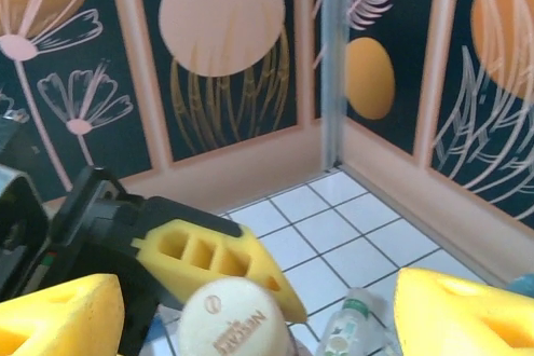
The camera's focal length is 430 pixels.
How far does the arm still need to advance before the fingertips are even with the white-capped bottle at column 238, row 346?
0.014 meters
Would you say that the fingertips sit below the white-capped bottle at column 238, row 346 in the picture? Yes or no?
no
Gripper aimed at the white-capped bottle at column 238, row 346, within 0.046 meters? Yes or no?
yes
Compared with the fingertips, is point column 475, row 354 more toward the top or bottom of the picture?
bottom
